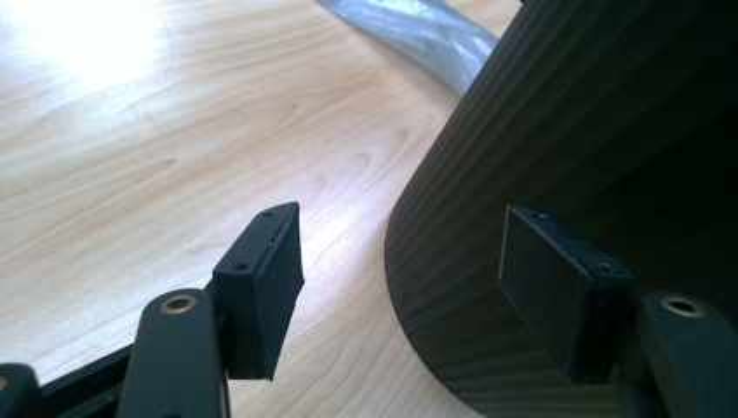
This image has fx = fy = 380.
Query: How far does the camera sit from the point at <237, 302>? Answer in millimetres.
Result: around 72 millimetres
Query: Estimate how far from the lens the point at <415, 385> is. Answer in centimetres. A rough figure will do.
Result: around 21 centimetres
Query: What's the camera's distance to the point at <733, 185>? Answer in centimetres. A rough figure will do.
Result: around 8 centimetres
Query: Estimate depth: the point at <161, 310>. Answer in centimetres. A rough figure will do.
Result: around 7 centimetres
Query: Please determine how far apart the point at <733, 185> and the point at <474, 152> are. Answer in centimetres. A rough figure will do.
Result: around 9 centimetres
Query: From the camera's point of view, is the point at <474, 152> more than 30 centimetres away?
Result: no
